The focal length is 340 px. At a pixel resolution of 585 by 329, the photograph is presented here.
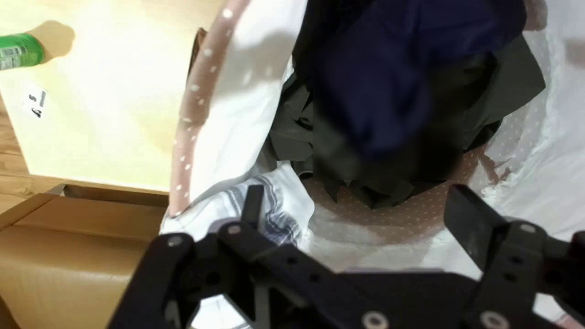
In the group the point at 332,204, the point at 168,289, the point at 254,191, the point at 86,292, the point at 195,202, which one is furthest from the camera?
the point at 86,292

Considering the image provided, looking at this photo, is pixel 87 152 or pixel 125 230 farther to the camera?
pixel 125 230

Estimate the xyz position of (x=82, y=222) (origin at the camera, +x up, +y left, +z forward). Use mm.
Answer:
(-188, 698, 1102)

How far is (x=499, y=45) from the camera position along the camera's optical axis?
0.300 metres

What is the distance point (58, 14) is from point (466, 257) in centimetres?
84.9

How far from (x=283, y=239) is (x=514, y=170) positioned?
0.865ft

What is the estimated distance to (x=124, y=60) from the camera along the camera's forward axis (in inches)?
27.58

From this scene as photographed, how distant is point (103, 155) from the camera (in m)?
0.814

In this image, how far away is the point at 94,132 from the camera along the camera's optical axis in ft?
2.597

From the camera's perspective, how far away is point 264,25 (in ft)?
0.739

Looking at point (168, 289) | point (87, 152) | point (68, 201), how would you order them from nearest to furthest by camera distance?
1. point (168, 289)
2. point (87, 152)
3. point (68, 201)

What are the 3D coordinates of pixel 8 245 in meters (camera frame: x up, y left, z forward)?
(-0.244, 0.870, 1.022)

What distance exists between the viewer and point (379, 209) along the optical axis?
20.52 inches

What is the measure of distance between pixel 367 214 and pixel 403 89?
0.757 ft

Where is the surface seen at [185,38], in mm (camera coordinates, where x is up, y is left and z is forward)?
(249, 214, 659)

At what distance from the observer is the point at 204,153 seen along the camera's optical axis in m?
0.259

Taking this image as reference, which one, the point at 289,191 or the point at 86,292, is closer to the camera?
the point at 289,191

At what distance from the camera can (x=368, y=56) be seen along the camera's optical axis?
1.039ft

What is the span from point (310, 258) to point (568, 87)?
13.52 inches

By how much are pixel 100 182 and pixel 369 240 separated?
0.712 meters

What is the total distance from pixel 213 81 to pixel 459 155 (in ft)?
1.352

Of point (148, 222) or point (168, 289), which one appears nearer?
point (168, 289)

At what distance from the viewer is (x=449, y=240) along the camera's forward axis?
16.14 inches
